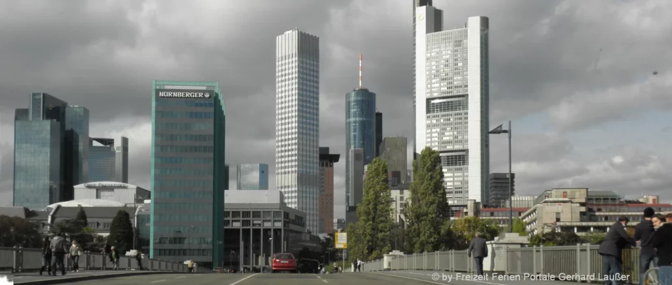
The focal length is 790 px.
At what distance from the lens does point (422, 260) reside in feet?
154

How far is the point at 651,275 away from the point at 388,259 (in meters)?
47.8

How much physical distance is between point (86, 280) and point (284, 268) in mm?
25707

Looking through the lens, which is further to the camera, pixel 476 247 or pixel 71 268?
pixel 71 268

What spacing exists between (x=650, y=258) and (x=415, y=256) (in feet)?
104

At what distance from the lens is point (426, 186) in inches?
2913

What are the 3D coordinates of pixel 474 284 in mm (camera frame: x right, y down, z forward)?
(4492, 4631, 25828)

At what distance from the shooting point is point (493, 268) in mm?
33781

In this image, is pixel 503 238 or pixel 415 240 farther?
pixel 415 240

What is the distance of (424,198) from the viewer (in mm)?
74062

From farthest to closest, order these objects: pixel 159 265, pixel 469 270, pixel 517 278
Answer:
pixel 159 265 → pixel 469 270 → pixel 517 278

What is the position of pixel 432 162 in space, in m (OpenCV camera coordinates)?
(9.02, 1.85, 74.50)

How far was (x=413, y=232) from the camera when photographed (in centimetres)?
7388

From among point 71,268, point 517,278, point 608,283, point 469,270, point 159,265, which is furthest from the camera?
point 159,265

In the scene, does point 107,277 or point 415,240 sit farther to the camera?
point 415,240

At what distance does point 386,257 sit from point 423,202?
9777 mm

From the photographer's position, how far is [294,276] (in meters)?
35.9

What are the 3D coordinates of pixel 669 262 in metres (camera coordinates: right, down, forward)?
(6.84, 2.46, 16.28)

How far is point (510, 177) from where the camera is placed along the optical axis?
43.4 meters

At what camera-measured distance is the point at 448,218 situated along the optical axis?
74.9 metres

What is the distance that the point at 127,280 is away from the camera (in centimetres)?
3097

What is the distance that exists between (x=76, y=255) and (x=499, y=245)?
21.6 m

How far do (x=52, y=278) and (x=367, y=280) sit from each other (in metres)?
11.9
